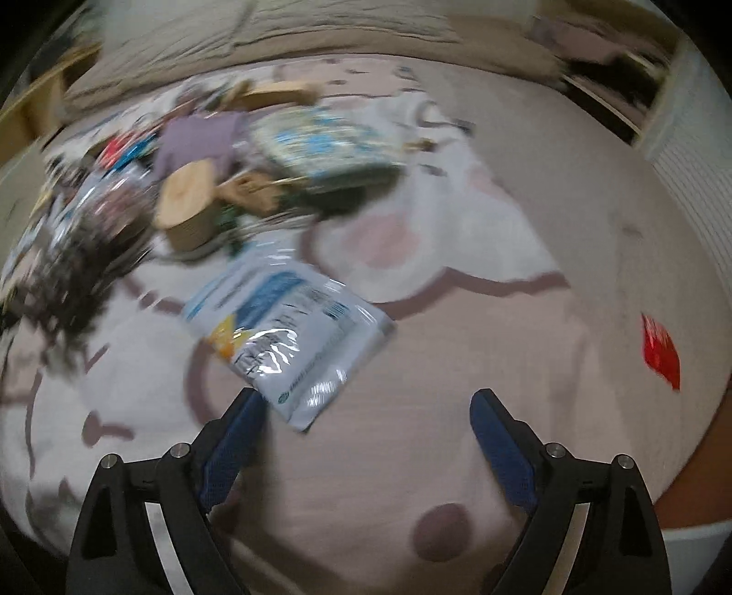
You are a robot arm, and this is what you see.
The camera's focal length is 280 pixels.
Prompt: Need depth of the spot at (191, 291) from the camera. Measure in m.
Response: 0.145 m

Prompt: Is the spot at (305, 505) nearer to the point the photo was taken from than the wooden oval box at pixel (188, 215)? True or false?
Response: True

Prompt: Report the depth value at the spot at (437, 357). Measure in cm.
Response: 12.5 cm

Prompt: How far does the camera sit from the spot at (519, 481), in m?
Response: 0.062 m

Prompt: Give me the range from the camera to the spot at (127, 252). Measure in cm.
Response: 15.2 cm

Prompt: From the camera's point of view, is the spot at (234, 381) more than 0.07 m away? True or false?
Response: True

